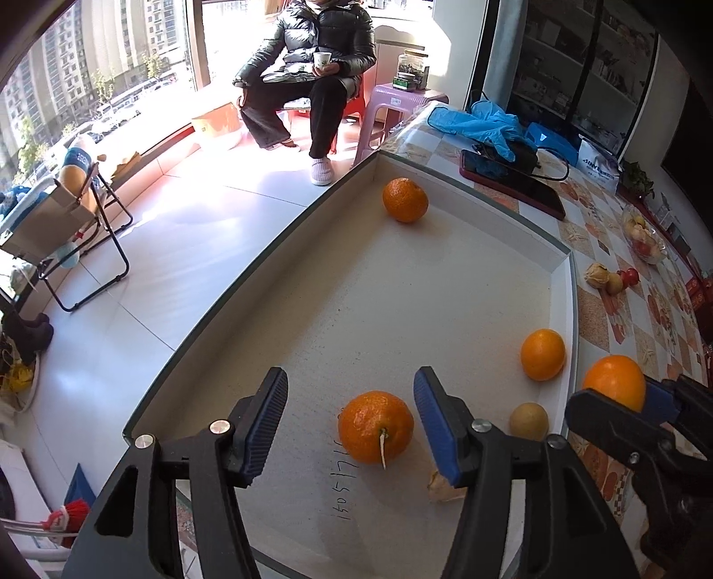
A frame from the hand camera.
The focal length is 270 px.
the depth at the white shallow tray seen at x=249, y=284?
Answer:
about 14.9 cm
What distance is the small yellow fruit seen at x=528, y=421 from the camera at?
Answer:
about 12.3 cm
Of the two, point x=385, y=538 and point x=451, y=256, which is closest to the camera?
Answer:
point x=385, y=538
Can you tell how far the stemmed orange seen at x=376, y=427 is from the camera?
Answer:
about 10.6 cm
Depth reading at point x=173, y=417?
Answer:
about 12.3 cm
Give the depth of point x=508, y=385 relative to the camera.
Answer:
about 15.3 cm
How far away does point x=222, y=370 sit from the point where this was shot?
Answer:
about 14.4 cm
